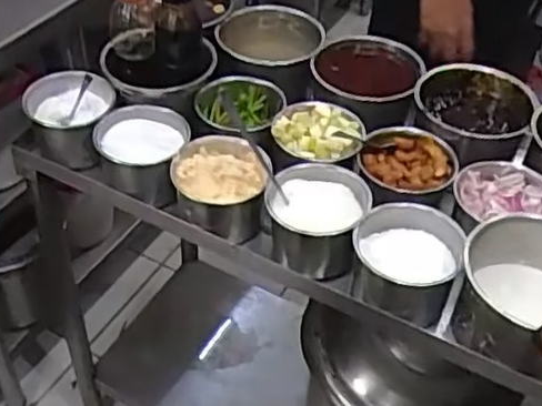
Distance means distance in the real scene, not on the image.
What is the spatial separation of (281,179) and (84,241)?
0.83m

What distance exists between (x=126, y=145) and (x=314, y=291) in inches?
12.30

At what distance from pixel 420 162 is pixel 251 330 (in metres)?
0.72

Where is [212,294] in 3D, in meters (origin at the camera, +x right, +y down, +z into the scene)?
(-0.131, 0.206, 1.602)

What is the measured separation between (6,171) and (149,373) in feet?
1.60

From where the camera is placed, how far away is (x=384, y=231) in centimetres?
83.8

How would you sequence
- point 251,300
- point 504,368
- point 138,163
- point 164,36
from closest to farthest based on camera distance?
point 504,368, point 138,163, point 164,36, point 251,300

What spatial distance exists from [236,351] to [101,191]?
26.06 inches

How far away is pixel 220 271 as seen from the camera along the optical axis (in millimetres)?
1649

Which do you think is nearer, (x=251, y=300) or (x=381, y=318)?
(x=381, y=318)

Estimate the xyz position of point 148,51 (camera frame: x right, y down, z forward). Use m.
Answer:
(-0.181, -0.223, 1.045)

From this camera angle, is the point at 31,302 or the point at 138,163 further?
the point at 31,302

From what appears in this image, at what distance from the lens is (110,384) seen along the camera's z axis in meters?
1.39

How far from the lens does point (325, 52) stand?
1084 millimetres

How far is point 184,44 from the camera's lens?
102.5cm

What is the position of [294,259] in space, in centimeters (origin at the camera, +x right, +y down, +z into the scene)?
(2.8, 6.7, 85.5)

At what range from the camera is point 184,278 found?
64.85 inches

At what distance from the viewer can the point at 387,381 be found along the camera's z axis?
1.02m

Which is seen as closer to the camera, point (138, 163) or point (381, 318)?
point (381, 318)

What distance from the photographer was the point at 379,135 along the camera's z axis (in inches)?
36.58

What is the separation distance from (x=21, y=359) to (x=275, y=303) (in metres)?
0.61

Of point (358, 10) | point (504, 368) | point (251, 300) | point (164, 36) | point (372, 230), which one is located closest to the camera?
point (504, 368)

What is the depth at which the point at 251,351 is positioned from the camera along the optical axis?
1.48 m
